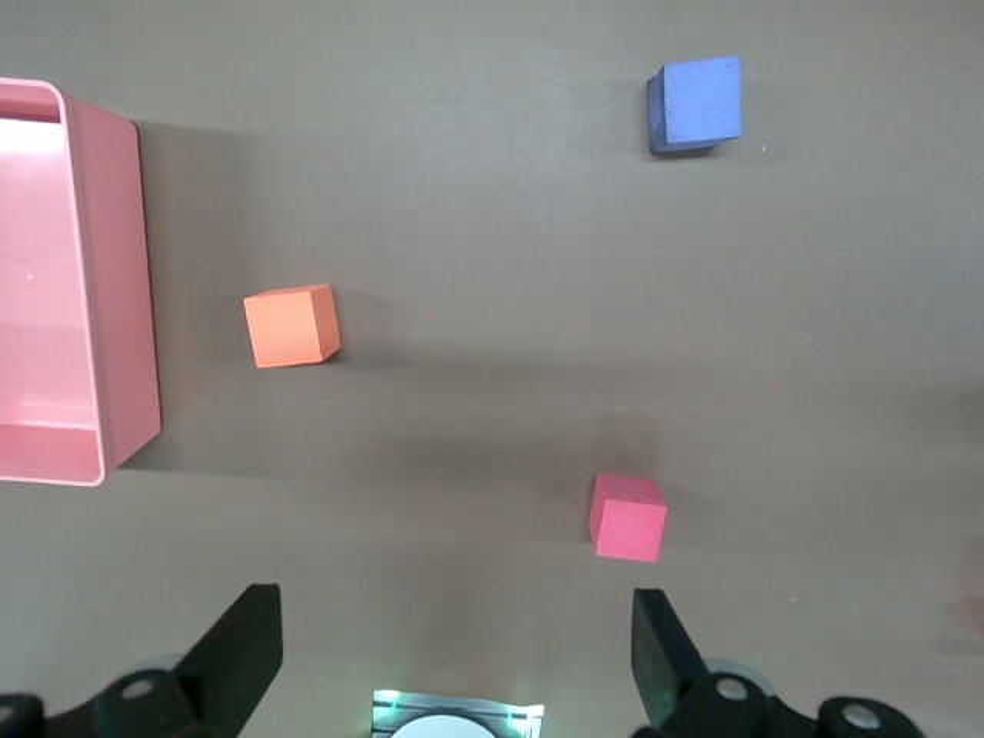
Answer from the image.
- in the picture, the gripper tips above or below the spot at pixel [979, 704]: above
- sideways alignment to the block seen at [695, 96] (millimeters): 164 right
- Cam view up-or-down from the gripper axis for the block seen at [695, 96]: up
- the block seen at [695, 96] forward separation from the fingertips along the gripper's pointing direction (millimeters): 318
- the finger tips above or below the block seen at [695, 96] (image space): below
